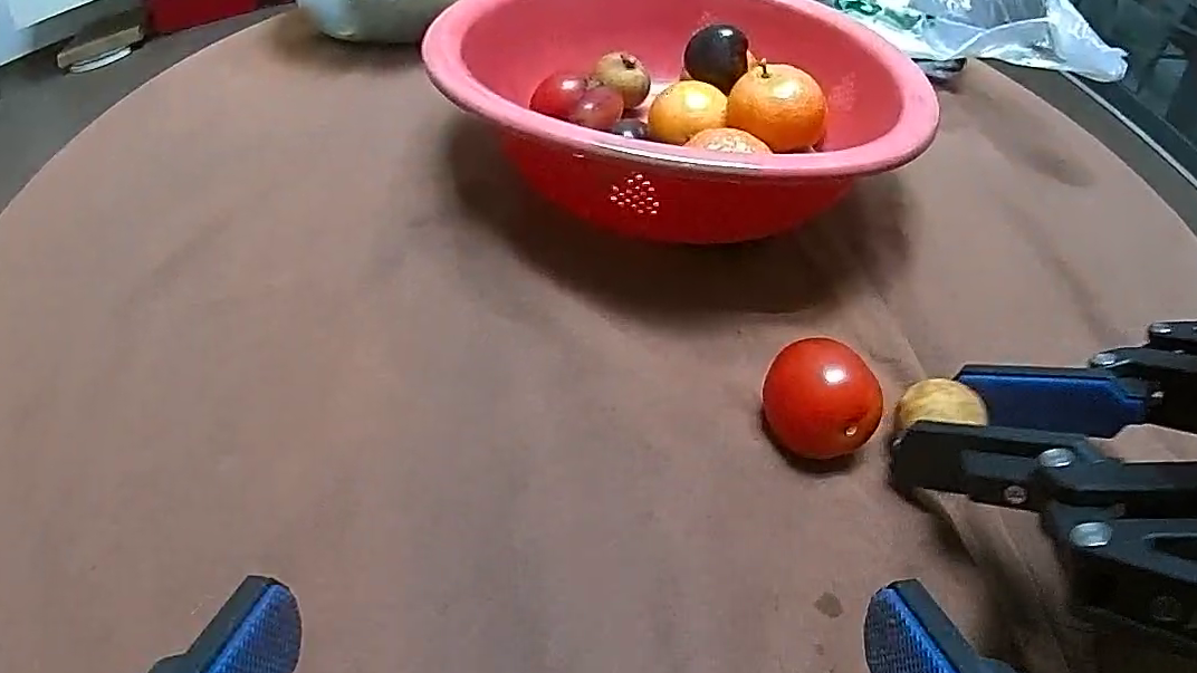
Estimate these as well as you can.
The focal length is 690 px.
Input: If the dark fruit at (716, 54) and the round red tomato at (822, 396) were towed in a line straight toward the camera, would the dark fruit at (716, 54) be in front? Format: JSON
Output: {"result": "no"}
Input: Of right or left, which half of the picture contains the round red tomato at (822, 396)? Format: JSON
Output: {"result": "right"}
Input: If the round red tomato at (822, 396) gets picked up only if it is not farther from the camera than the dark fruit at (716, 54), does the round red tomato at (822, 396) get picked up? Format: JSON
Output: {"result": "yes"}
